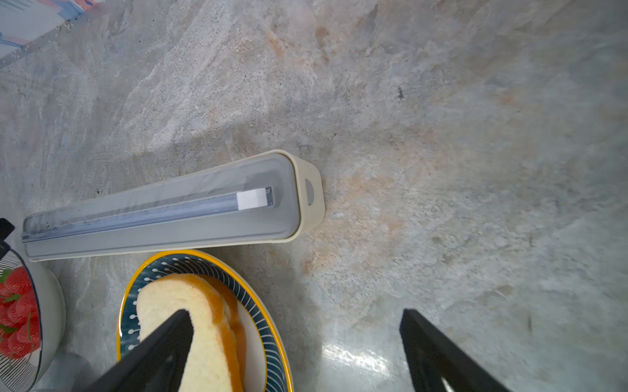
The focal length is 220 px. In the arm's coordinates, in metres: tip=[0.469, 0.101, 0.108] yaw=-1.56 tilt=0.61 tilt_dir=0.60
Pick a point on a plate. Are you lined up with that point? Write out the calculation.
Plate: at (267, 370)
Where the gripper would land if it went straight down: (342, 265)
Gap right in the picture ≈ -0.063 m
Gap up in the picture ≈ -0.088 m
Picture right, in the arm's axes = (cos(yaw), sin(yaw)) = (cos(-1.56), sin(-1.56)) = (0.011, -1.000)
Picture up, in the arm's axes = (-sin(yaw), cos(yaw)) = (1.000, 0.011)
Move = gap right · picture right + gap up · picture up = -0.063 · (0.011, -1.000) + (-0.088) · (1.000, 0.011) = (-0.089, 0.062) m
New position = tip + move = (0.469, 0.101) + (-0.089, 0.062) = (0.380, 0.163) m
Distance to move = √((-0.089)² + 0.062²) = 0.108 m
Lined up (within 0.02 m)? 0.108 ≥ 0.02, so no
